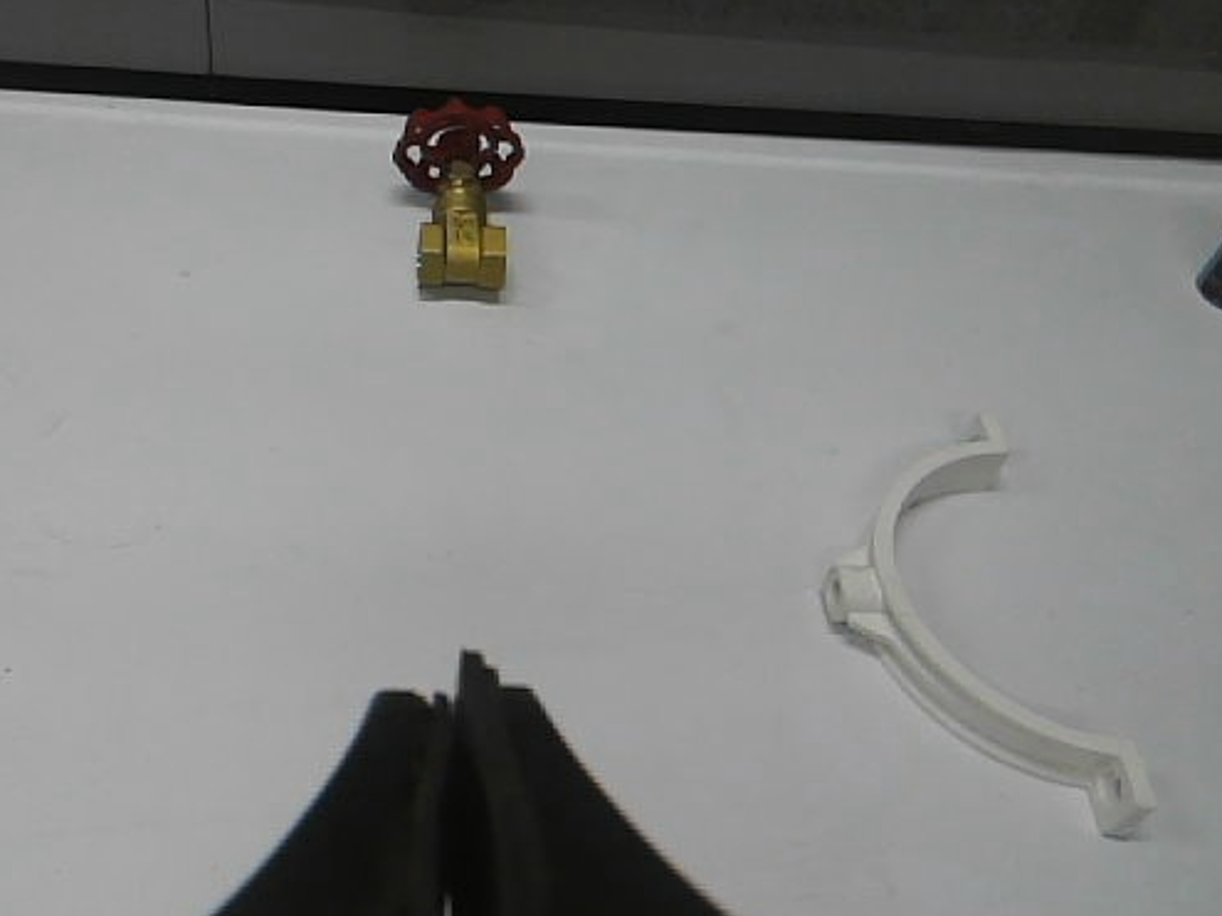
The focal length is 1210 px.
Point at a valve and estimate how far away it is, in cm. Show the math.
Position in the image: (460, 151)
Opposite edges: (448, 284), (461, 102)
Span in the image = √((461 - 448)² + (284 - 102)²) = 182 px
Actual span ≈ 7.4 cm
Depth = focal length × actual span / span in the image = 1210 × 7.4 / 182 = 49.2 cm
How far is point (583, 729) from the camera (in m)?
0.357
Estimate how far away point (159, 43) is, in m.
0.534
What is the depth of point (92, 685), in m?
0.352
